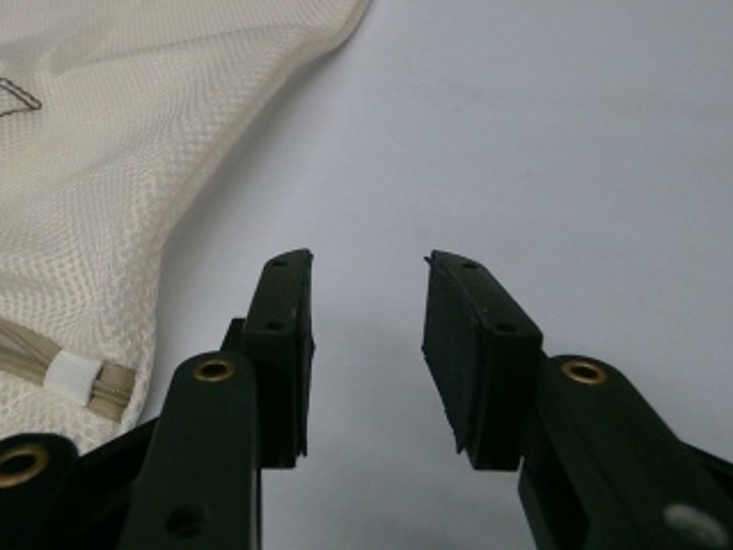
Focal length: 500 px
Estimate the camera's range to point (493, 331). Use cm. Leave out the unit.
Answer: 7.6
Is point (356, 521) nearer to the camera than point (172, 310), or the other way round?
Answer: point (356, 521)
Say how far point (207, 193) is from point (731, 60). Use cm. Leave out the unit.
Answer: 24.7
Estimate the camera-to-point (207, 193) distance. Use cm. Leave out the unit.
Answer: 22.1
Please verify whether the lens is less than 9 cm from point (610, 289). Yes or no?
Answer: no
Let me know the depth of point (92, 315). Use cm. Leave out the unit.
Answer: 15.7
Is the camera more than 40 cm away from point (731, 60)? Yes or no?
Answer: no
